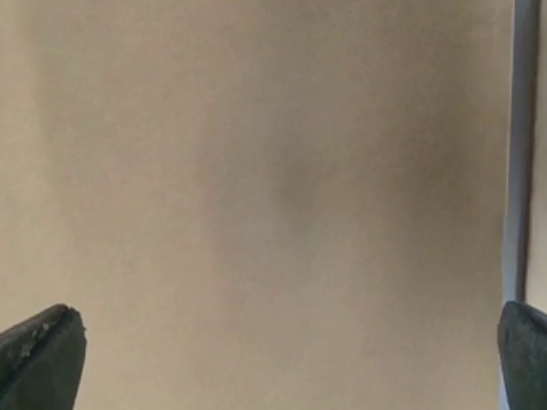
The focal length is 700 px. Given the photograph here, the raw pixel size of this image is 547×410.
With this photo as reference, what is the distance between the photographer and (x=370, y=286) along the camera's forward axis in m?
0.235

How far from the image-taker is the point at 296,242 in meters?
0.239

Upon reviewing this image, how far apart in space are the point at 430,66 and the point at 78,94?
0.122m

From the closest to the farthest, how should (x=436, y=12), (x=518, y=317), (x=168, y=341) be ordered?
(x=518, y=317) → (x=436, y=12) → (x=168, y=341)

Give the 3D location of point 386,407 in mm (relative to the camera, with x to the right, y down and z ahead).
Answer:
(41, 73, 248)

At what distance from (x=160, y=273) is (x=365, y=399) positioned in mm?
88

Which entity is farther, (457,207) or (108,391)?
(108,391)

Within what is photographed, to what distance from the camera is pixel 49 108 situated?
0.254 meters

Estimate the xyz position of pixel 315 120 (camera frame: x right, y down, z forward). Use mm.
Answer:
(14, -27, 224)

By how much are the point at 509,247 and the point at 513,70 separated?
0.055 metres

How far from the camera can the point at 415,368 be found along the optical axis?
0.785ft

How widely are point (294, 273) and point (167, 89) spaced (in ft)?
0.249

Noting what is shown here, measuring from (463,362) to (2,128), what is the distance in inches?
7.31

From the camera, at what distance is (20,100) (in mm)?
256

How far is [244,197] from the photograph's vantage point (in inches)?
9.45

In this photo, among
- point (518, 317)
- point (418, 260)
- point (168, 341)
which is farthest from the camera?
point (168, 341)

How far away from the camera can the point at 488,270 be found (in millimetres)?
221

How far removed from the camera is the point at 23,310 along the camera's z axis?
0.937 feet

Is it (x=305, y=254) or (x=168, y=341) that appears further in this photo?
(x=168, y=341)

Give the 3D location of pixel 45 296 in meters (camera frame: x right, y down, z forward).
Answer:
(-0.090, 0.036, 0.280)

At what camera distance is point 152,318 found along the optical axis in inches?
10.54

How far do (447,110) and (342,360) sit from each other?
96 mm

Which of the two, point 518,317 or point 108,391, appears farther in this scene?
point 108,391
